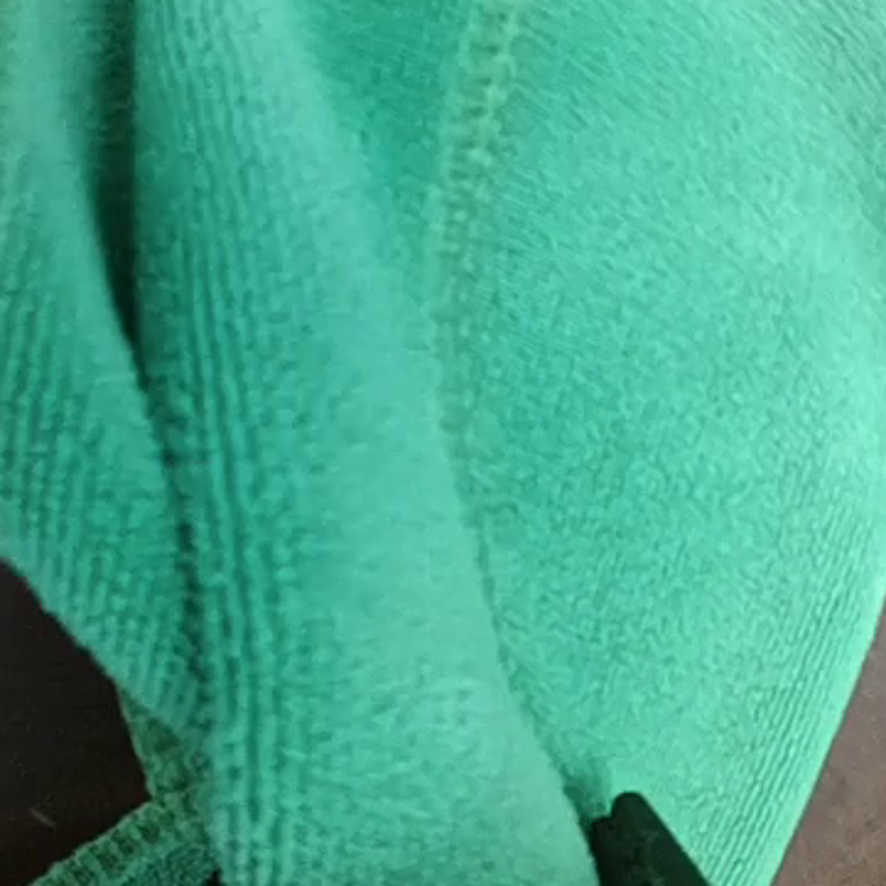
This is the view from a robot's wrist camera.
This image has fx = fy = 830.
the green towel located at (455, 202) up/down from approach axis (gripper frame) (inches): 2.7 up
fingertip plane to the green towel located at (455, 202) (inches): 1.2
